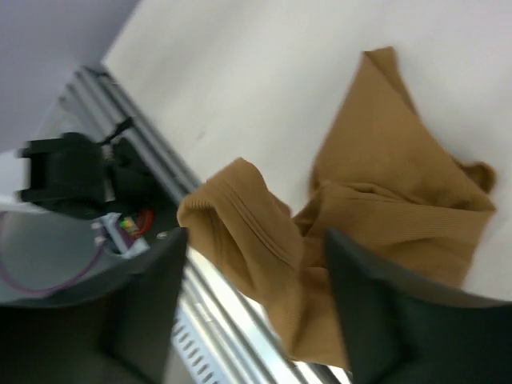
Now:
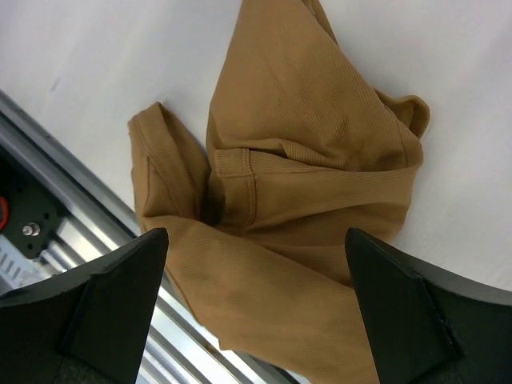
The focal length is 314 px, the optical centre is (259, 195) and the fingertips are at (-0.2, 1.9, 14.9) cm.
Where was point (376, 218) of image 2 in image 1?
[447, 252]
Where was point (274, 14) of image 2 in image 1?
[373, 99]
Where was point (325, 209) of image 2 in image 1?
[400, 239]
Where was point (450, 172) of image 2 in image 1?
out of view
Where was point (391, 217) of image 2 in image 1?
[461, 253]
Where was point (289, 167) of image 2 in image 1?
[374, 202]
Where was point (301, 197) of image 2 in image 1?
[381, 227]
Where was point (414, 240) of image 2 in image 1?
[481, 276]
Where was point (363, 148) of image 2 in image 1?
[438, 197]
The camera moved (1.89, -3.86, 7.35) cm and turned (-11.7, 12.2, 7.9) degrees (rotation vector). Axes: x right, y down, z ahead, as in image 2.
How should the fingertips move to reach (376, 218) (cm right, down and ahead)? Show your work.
Match in image 1: (447, 252)
Lens distortion: small
With the camera's turn undone = (447, 252) rotated by (11.7, -12.2, -7.9) degrees = (365, 166)
Parallax in y = 166 - 218 = -52 px
Pixels from centre = 166 - 195 = -29 px
Depth = (focal length · move down - pixels from centre · move ahead) / parallax = (314 · (-3.86) - (-29) · 7.35) / (-52) = (-1212.04 - (-213.15)) / (-52) = -998.89 / (-52) = 19.2 cm
Right of the camera = (x - centre x) · depth / focal length = (376 - 259) · 19.2 / 314 = 7.2 cm
Down from the camera = (y - centre y) · depth / focal length = (218 - 195) · 19.2 / 314 = 1.4 cm
Offset = (right, down, depth) - fingertips = (7.2, 1.4, 19.2) - (-0.2, 1.9, 14.9) = (7.4, -0.5, 4.3) cm
If I closed now, would that point be between the fingertips? no
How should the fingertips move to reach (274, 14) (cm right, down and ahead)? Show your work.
Match in image 1: (373, 99)
Lens distortion: small, but there's too little parallax to triangulate reliably
Estimated depth ≈ 20.6 cm
Right of the camera = (x - centre x) · depth / focal length = (274 - 259) · 20.6 / 314 = 1.0 cm
Down from the camera = (y - centre y) · depth / focal length = (14 - 195) · 20.6 / 314 = -11.9 cm
Offset = (right, down, depth) - fingertips = (1.0, -11.9, 20.6) - (-0.2, 1.9, 14.9) = (1.2, -13.8, 5.7) cm
If I closed now, would that point be between the fingertips? no
